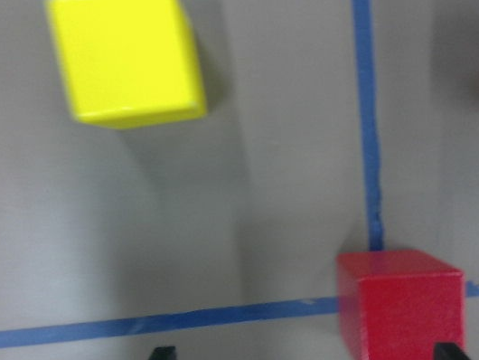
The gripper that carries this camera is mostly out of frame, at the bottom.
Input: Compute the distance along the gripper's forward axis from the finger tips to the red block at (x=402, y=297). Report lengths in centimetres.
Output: 0.8
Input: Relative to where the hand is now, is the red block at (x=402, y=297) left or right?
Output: right
